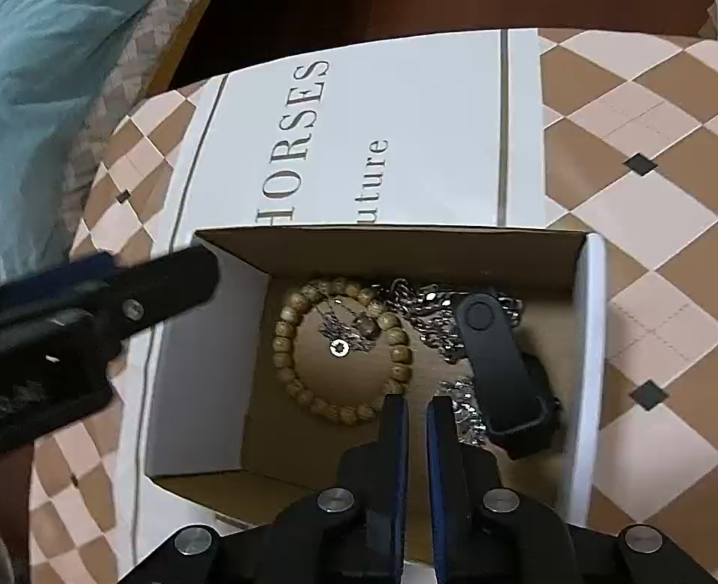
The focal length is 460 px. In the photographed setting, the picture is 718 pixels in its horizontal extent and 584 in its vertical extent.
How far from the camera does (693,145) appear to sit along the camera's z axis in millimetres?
192

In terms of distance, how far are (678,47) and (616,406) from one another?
0.226m

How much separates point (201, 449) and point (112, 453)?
0.425ft

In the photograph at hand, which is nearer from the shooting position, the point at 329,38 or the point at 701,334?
the point at 701,334

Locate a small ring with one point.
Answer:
[339,349]

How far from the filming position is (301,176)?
0.281m

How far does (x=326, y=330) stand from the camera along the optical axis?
243 mm

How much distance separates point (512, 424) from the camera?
155mm

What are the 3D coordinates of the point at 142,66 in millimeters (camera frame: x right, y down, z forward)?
(-281, -279, 482)

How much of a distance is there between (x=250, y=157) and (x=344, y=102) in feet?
0.247

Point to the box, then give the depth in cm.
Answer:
[591, 353], 12.9 cm

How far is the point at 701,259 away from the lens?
178mm

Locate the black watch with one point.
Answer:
[498, 364]

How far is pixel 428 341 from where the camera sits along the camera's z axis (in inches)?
8.68

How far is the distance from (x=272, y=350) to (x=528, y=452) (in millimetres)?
146

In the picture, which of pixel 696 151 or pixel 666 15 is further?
pixel 666 15

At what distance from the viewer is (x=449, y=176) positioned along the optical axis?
0.796 feet

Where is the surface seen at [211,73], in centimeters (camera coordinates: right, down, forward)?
(-40.7, -57.4, 108.5)

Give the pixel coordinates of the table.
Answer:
[681, 203]

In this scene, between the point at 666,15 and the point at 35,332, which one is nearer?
the point at 35,332

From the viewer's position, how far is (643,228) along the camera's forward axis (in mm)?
195
